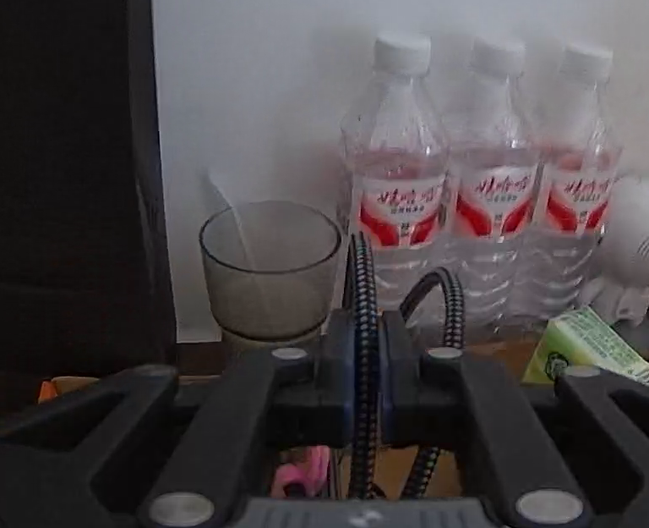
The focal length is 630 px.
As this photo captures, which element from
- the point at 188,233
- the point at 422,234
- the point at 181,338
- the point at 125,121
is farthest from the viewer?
the point at 181,338

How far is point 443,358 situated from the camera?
0.342 ft

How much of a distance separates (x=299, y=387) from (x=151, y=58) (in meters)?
0.287

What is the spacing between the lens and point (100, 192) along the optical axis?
270 millimetres

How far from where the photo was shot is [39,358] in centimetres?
31.8

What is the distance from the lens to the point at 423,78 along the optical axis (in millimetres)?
357

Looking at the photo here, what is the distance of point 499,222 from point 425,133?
0.077 metres

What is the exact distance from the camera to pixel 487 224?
1.268ft

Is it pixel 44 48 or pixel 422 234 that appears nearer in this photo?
pixel 44 48

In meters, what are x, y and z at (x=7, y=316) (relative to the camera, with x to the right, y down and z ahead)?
(-0.166, 0.032, 0.302)

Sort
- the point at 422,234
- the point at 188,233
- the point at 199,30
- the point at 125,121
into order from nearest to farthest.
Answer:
the point at 125,121 < the point at 199,30 < the point at 422,234 < the point at 188,233

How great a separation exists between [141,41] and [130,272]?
111 millimetres

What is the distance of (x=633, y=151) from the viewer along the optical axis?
445 mm

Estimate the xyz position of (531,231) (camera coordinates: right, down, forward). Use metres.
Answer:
(0.138, -0.020, 0.408)

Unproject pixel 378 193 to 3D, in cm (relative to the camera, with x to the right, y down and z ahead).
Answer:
(3.1, -4.1, 36.5)

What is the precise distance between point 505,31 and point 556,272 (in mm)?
169

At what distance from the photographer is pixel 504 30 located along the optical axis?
37.6cm

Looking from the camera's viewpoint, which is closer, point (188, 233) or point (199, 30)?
point (199, 30)

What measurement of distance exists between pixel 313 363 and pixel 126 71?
0.182m

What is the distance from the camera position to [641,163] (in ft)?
1.487

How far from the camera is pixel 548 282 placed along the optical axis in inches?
16.77

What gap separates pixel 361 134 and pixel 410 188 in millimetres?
43

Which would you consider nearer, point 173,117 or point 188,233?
point 173,117
